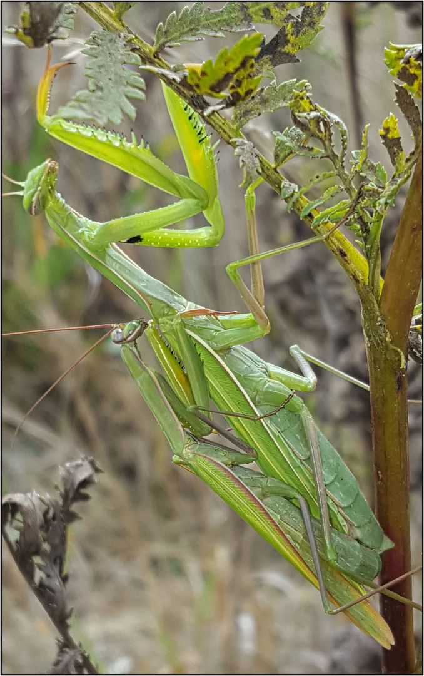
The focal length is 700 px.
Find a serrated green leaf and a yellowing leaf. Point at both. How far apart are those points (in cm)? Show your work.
Serrated green leaf: at (107, 82), depth ≈ 9.6 cm
Yellowing leaf: at (228, 69), depth ≈ 10.0 cm
Difference in the image plane ≈ 1.7 cm
Depth difference = 10.0 - 9.6 = 0.4 cm
Straight-line distance = √(difference in the image plane² + depth difference²) = √(1.7² + 0.4²) = 1.7 cm
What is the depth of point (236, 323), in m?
0.14
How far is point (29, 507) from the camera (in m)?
0.14
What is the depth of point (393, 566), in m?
0.13
